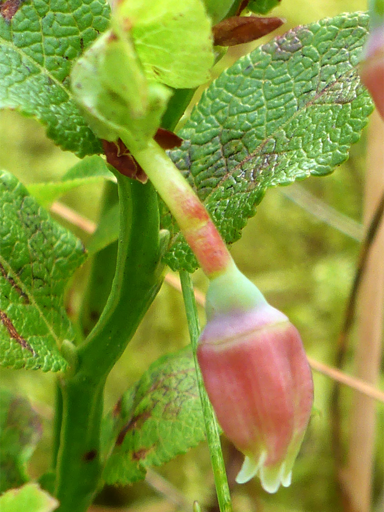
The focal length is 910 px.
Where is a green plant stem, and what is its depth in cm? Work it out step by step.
Location: (106, 346)
Edge pixels: (60, 510), (150, 185)
Size in pixels = √((150 − 60)² + (510 − 185)²) = 337 px
Real size ≈ 1.2 cm
Distance = focal length × real size / size in pixels = 910 × 1.2 / 337 = 3.2 cm
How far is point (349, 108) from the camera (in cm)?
2.9
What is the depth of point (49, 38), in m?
0.029
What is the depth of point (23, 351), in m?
0.030
